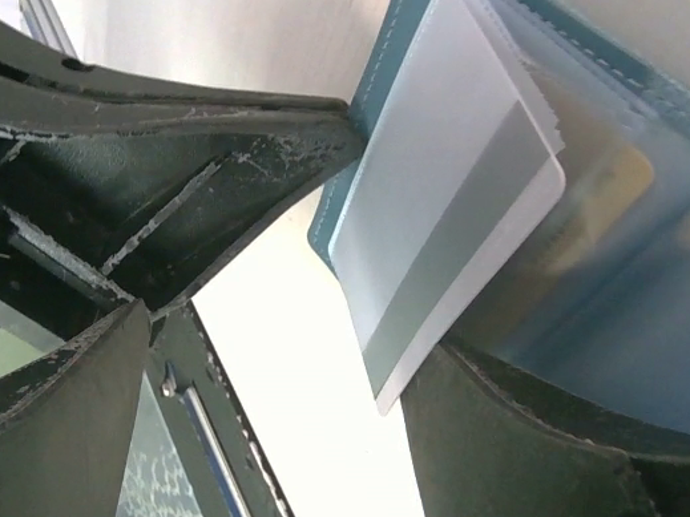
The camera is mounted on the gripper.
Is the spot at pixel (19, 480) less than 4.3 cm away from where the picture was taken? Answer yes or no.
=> No
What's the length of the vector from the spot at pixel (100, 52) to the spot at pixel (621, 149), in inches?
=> 13.4
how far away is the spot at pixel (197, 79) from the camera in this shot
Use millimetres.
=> 244
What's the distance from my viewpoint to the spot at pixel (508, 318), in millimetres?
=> 136
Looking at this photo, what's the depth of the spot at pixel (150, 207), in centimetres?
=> 15.1
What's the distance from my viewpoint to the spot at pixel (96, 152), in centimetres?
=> 14.0
